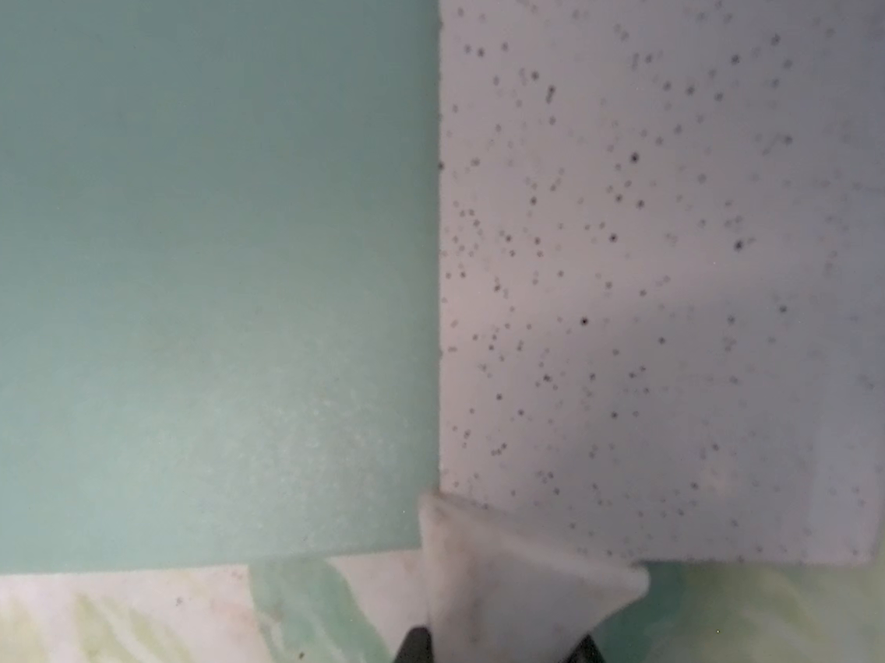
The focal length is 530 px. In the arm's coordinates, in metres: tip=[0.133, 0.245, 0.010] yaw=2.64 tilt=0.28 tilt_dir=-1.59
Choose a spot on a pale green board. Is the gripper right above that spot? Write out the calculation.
Pale green board: at (83, 124)
Spot straight below the gripper: (483, 641)
Offset right in the picture ≈ -0.063 m
Offset up in the picture ≈ 0.084 m
Picture right, in the arm's axes = (cos(yaw), sin(yaw)) = (cos(2.64), sin(2.64)) = (-0.877, 0.481)
Picture up, in the arm's axes = (-sin(yaw), cos(yaw)) = (-0.481, -0.877)
Move = offset right × picture right + offset up × picture up = -0.063 × (-0.877, 0.481) + 0.084 × (-0.481, -0.877) = (0.015, -0.104) m
Goal = tip + move = (0.133, 0.245) + (0.015, -0.104) = (0.148, 0.141) m
Length of the move = √(0.015² + (-0.104)²) = 0.105 m
Lined up (within 0.02 m)? 0.105 ≥ 0.02, so no
